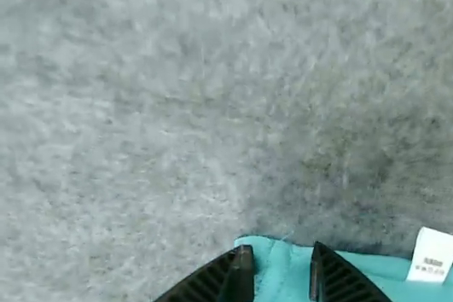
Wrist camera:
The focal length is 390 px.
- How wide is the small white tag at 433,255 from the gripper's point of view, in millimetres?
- 14mm
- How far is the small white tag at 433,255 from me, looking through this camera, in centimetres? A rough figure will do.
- 13cm
